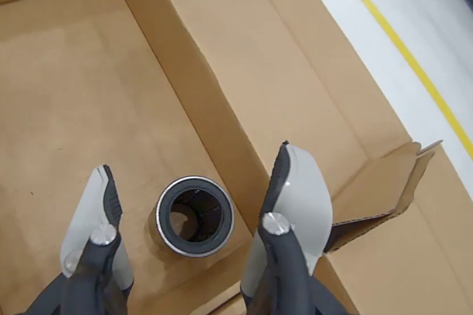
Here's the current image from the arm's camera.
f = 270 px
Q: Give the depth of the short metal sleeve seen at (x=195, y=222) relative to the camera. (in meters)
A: 0.230 meters
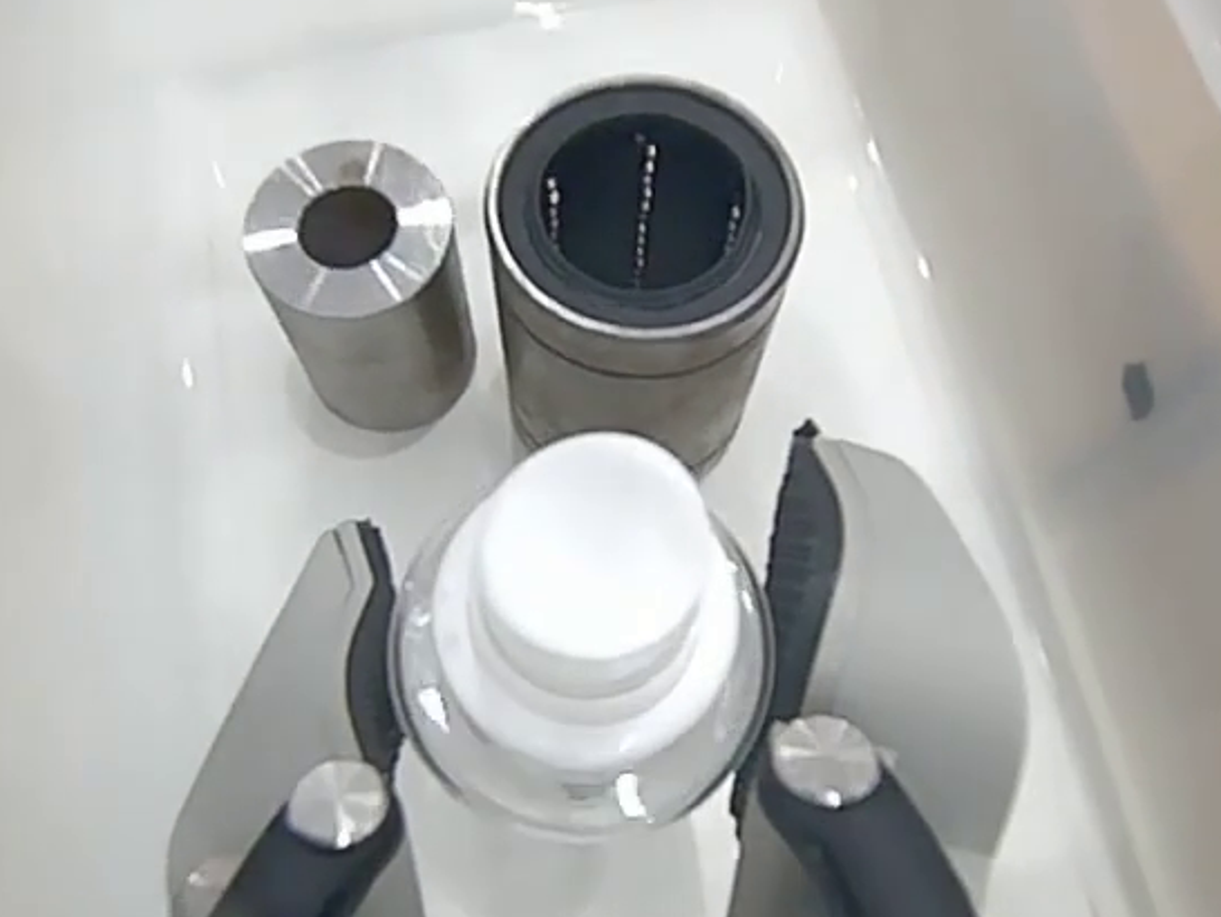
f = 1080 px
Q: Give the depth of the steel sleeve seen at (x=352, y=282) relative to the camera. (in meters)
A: 0.192 meters
